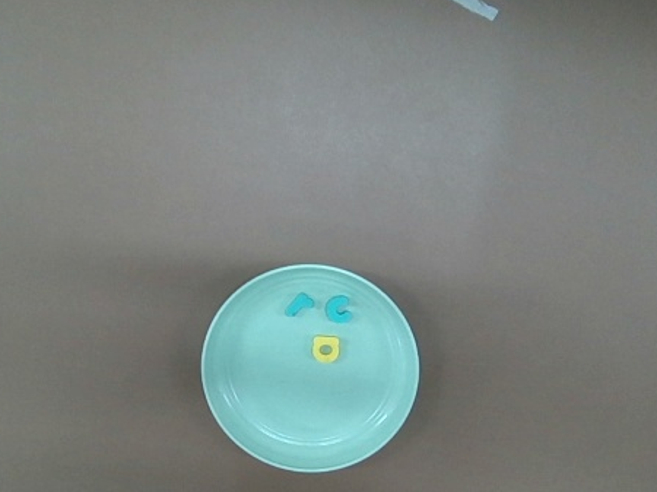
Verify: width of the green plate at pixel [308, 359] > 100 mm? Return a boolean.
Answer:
true
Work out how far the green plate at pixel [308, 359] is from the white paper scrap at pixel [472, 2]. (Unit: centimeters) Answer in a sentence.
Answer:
distance from the green plate at pixel [308, 359] to the white paper scrap at pixel [472, 2] is roughly 34.2 cm
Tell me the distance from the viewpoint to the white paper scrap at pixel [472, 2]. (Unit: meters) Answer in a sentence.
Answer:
The z-distance from the camera to the white paper scrap at pixel [472, 2] is 0.474 m.
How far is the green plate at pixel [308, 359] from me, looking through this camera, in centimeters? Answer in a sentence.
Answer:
The green plate at pixel [308, 359] lies at roughly 53.6 cm from the camera.
